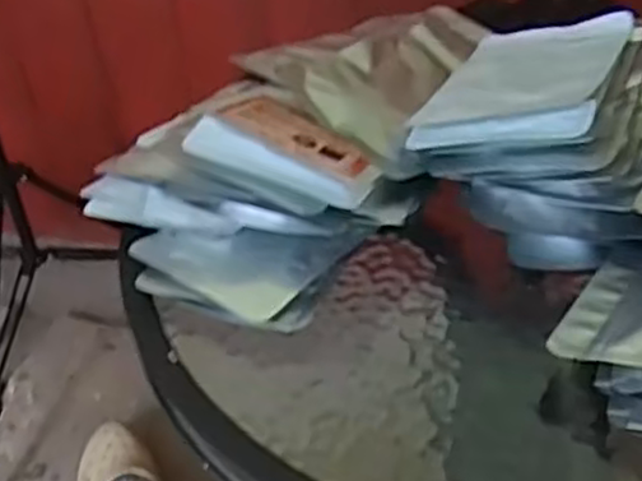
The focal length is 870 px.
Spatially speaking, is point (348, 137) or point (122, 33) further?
point (122, 33)

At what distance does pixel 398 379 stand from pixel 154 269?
17.0 cm

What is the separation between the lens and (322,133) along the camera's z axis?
1.825 feet

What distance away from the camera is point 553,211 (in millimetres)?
562

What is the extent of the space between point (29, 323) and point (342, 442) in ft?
4.079

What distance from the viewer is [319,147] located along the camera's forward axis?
1.783ft

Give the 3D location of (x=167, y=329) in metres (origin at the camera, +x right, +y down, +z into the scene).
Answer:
(-0.094, 0.054, 0.528)

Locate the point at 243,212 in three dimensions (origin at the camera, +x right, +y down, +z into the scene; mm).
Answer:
(-49, -18, 554)

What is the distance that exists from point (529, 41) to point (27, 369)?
1107 millimetres

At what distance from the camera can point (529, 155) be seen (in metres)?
0.550

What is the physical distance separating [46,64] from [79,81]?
0.061m

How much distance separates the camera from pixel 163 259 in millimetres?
555

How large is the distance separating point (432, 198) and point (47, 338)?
3.599 ft

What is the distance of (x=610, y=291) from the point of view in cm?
50.7

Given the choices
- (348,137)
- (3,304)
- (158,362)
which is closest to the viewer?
(158,362)

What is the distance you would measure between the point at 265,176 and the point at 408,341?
132 millimetres

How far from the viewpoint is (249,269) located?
0.547 m

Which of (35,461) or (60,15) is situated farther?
(60,15)

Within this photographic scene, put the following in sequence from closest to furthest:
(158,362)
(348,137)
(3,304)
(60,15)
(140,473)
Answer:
(158,362) < (348,137) < (140,473) < (3,304) < (60,15)

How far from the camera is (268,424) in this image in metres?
0.472

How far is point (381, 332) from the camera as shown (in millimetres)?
525

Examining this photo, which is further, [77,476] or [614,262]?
[77,476]

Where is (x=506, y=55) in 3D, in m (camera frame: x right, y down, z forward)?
(0.144, -0.144, 0.679)
